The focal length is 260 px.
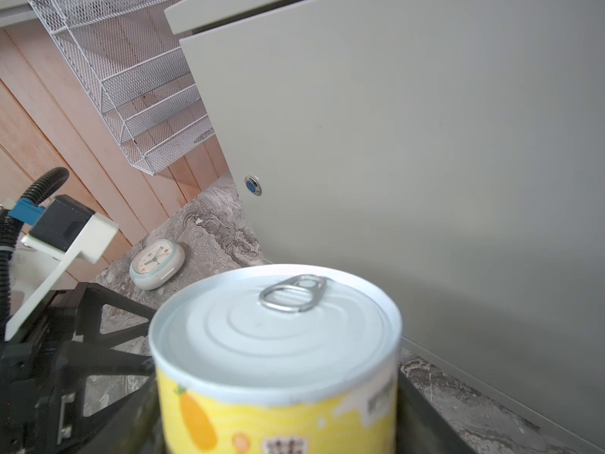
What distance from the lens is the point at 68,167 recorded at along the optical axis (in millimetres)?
490

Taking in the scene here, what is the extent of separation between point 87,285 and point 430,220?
1.007ft

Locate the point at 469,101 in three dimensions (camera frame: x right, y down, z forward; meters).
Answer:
(0.083, -0.059, 0.139)

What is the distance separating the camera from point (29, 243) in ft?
0.508

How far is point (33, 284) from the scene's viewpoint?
161 mm

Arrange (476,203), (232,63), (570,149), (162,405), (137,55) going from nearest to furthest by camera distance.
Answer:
(162,405) → (570,149) → (476,203) → (232,63) → (137,55)

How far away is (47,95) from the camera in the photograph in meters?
0.434

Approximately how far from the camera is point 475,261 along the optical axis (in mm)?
195

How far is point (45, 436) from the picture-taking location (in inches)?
5.12

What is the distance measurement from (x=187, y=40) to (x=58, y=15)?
1.185ft

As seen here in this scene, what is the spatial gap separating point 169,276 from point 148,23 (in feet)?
1.707

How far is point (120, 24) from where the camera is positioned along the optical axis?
48.5cm

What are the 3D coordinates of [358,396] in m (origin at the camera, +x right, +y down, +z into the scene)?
(0.012, 0.035, 0.060)

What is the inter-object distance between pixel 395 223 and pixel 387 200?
22 mm

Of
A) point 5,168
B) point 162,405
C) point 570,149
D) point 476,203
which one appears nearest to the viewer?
point 162,405

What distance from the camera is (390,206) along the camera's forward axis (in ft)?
0.690

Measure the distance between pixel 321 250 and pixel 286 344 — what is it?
241 mm

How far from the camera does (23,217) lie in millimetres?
159

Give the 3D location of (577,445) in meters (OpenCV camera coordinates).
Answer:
(0.224, 0.168, 0.246)

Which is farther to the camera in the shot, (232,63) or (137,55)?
(137,55)

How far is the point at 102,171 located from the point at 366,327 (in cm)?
67.9

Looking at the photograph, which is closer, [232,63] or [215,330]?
[215,330]

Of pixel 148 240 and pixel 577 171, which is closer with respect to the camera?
pixel 577 171
